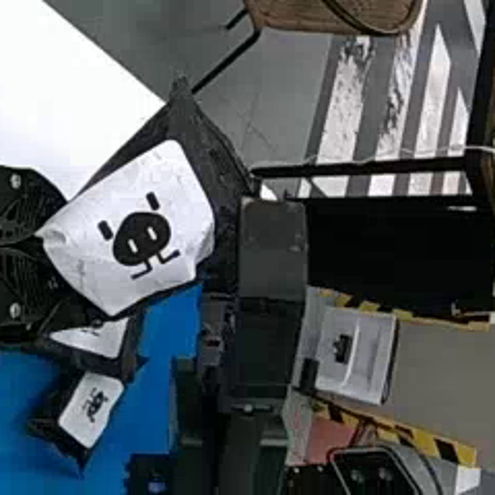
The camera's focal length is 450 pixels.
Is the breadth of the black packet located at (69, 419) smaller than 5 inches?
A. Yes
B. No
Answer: A. Yes
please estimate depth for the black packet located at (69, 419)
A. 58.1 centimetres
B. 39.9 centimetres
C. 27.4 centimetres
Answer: B. 39.9 centimetres
